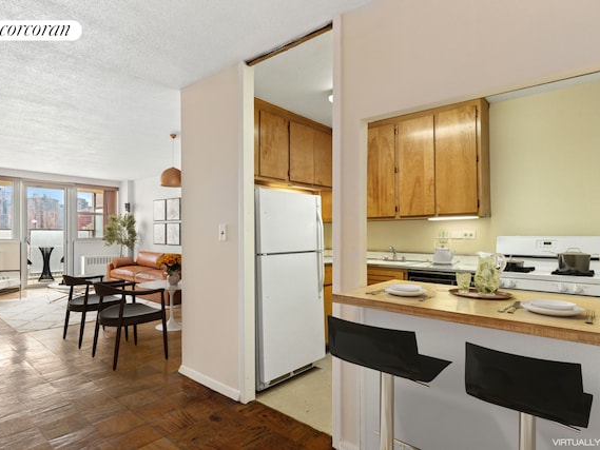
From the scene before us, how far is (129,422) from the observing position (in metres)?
2.31

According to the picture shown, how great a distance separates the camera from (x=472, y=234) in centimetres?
360

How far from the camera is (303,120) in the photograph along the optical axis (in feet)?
12.1

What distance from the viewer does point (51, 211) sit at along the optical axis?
25.1 ft

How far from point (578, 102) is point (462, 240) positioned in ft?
5.16

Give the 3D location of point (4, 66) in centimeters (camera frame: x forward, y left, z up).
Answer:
(261, 218, 117)

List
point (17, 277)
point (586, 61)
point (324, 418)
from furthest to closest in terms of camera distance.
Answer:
1. point (17, 277)
2. point (324, 418)
3. point (586, 61)

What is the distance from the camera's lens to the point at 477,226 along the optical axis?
11.7 ft

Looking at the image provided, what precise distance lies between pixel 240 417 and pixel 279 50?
249 cm

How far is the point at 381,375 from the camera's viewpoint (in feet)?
4.83

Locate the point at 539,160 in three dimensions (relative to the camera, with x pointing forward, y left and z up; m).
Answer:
(3.23, -2.24, 0.60)

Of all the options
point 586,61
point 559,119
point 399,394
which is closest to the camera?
point 586,61

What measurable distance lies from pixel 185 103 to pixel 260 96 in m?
0.67

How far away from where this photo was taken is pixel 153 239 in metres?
7.91

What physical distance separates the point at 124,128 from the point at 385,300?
3.94m

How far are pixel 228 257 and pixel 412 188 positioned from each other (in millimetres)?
2098

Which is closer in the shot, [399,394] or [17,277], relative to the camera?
[399,394]

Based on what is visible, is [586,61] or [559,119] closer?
[586,61]

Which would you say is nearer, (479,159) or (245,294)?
(245,294)

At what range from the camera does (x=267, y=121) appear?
3286 millimetres

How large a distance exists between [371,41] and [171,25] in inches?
46.7

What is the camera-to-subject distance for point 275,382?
2872mm

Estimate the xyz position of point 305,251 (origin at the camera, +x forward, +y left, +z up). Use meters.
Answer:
(3.15, -0.05, -0.24)
